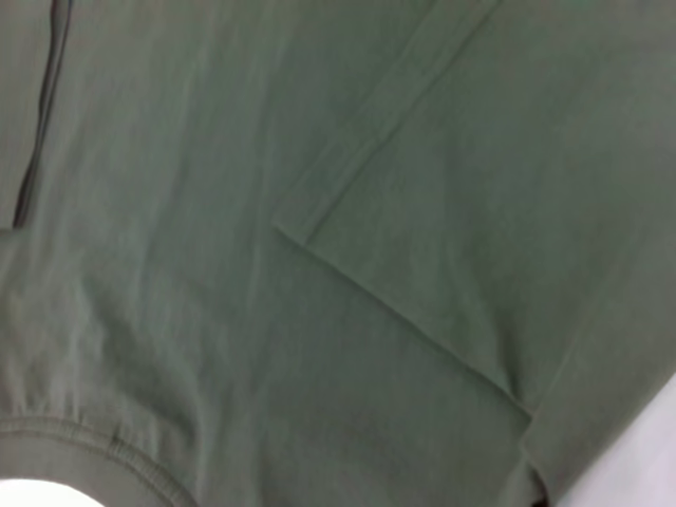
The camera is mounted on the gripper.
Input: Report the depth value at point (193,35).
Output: 32.2cm or so.
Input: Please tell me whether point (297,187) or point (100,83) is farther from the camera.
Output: It would be point (100,83).
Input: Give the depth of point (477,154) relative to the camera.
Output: Around 23.9cm.
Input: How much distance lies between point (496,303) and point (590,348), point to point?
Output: About 3.3cm, straight-line.
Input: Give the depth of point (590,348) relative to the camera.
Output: I'd estimate 20.8cm.
